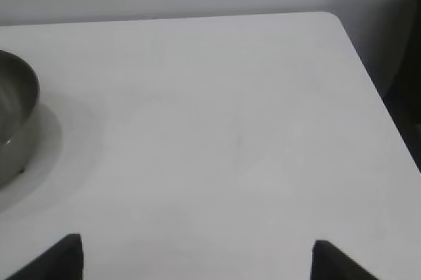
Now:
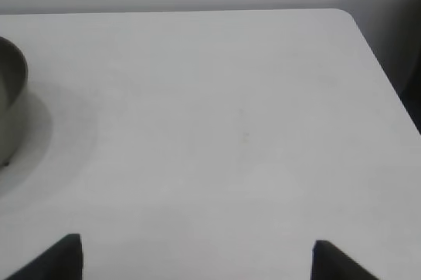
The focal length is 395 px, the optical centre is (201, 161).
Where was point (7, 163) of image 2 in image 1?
[22, 171]
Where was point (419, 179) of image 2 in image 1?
[397, 177]
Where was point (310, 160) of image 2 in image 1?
[298, 162]
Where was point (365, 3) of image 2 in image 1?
[353, 7]
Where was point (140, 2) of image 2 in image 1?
[139, 12]
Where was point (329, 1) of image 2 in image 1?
[318, 7]
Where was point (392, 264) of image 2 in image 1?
[369, 255]
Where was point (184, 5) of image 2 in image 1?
[180, 14]
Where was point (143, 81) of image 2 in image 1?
[144, 89]
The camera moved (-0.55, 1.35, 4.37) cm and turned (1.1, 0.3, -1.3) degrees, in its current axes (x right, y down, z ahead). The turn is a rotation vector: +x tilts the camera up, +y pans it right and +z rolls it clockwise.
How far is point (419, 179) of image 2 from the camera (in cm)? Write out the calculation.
Same point in image 1: (397, 177)
Lens distortion: small
With the camera's turn undone = (397, 177) rotated by (-1.1, -0.3, 1.3) degrees = (394, 189)
Parallax in x = 394 − 419 = -25 px
Pixels from centre = 394 − 201 = 193 px
Depth = (focal length × move right − pixels from centre × move ahead) ÷ parallax = (395 × (-0.55) − 193 × 4.37) ÷ (-25) = (-217.25 − 843.41) ÷ (-25) = -1060.66 ÷ (-25) = 42.4 cm
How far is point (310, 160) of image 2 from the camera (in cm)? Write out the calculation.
Same point in image 1: (298, 162)
Lens distortion: small
With the camera's turn undone = (298, 162) rotated by (-1.1, -0.3, 1.3) degrees = (296, 172)
Parallax in x = 296 − 310 = -14 px
Pixels from centre = 296 − 201 = 95 px
Depth = (focal length × move right − pixels from centre × move ahead) ÷ parallax = (395 × (-0.55) − 95 × 4.37) ÷ (-14) = (-217.25 − 415.15) ÷ (-14) = -632.4 ÷ (-14) = 45.2 cm
